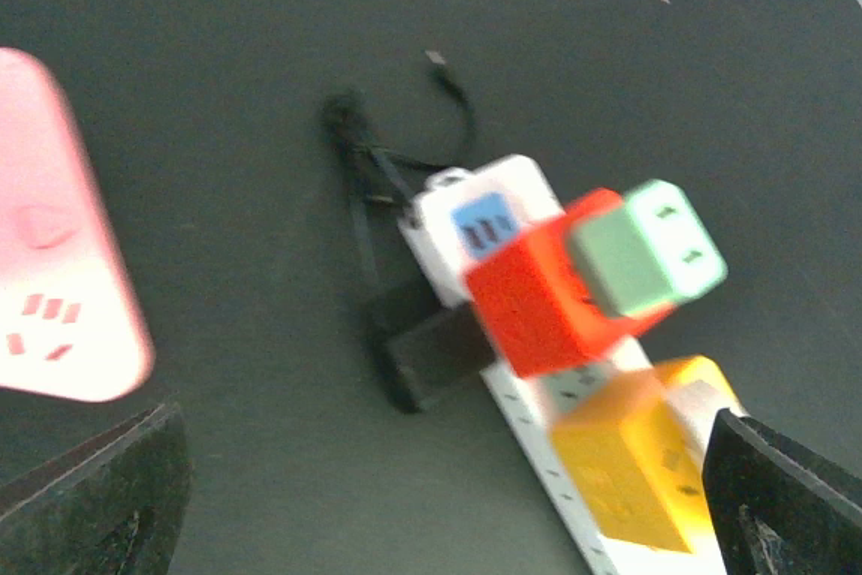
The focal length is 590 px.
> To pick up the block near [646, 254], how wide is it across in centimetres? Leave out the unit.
4.8
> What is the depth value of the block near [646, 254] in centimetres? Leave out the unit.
20.7
